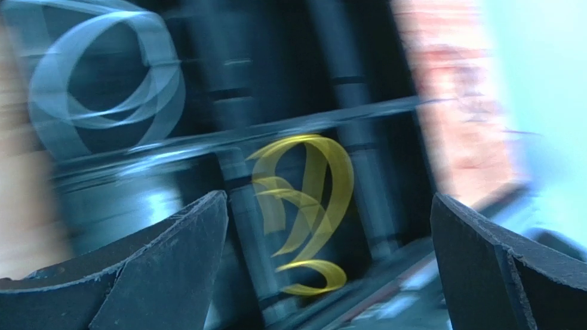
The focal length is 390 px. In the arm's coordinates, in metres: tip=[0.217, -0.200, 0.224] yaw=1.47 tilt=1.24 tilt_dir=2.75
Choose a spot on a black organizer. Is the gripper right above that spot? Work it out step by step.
Black organizer: at (283, 32)
Where the gripper would land: (157, 229)
Offset right in the image ≈ 0.091 m
Offset up in the image ≈ 0.202 m
Image right, in the arm's axes = (cos(yaw), sin(yaw)) = (cos(1.47), sin(1.47)) = (0.101, 0.995)
Image up, in the arm's axes = (-sin(yaw), cos(yaw)) = (-0.995, 0.101)
Move = offset right × image right + offset up × image up = 0.091 × (0.101, 0.995) + 0.202 × (-0.995, 0.101) = (-0.192, 0.111) m
Goal = tip + move = (0.217, -0.200) + (-0.192, 0.111) = (0.025, -0.089) m
Length of the move = √((-0.192)² + 0.111²) = 0.222 m
Lined up (within 0.02 m)? 0.222 ≥ 0.02, so no
